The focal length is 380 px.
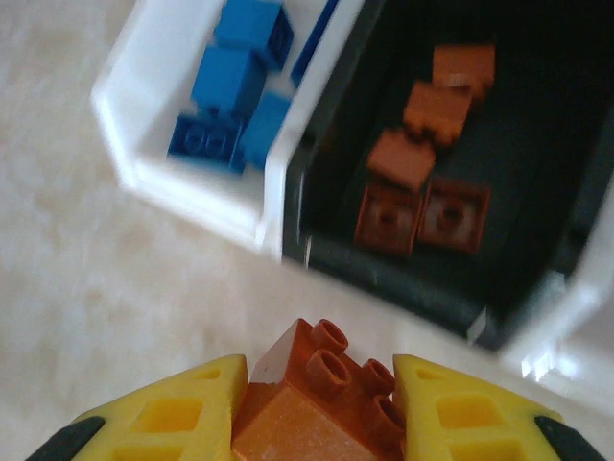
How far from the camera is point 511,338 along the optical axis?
0.166 metres

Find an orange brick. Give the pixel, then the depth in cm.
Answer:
(309, 405), 6.7 cm

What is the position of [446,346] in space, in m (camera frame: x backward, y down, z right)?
(-0.215, 0.064, 0.080)

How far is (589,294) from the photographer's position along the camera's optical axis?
0.442 ft

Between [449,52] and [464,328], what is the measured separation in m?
0.146

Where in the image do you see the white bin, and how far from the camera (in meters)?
(192, 187), 0.216 meters

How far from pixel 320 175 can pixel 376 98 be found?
0.068 m

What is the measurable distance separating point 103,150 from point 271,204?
0.184 meters

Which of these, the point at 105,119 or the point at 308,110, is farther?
the point at 105,119

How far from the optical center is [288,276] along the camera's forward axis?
242 mm

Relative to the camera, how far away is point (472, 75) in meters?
0.199

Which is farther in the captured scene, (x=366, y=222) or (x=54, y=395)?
(x=54, y=395)

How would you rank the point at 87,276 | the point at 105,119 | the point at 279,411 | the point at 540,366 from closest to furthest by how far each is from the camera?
the point at 279,411 → the point at 540,366 → the point at 105,119 → the point at 87,276

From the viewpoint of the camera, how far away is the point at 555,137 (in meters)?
0.201

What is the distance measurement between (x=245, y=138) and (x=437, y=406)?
19.1 cm

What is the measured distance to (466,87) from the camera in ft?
0.659

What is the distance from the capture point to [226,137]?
23.8 centimetres

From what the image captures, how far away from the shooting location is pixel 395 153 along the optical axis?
0.202 meters

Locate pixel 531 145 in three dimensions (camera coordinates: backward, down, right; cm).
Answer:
(-21.5, -5.1, 12.9)
